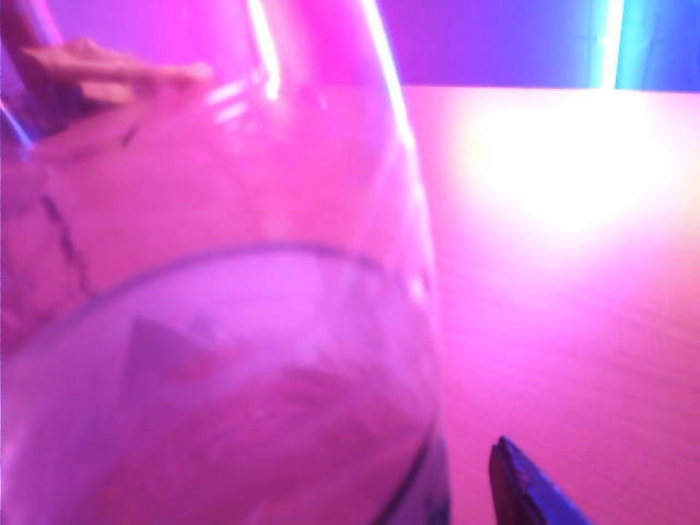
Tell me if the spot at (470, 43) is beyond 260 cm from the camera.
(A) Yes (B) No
(B) No
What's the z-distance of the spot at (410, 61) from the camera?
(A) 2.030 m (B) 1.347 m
(A) 2.030 m
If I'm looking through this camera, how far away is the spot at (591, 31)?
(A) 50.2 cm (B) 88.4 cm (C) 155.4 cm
(C) 155.4 cm
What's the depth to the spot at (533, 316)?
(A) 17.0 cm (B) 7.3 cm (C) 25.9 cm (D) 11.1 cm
(C) 25.9 cm
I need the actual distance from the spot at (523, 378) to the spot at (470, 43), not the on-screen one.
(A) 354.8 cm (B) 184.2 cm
(B) 184.2 cm
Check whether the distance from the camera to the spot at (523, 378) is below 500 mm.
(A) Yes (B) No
(A) Yes
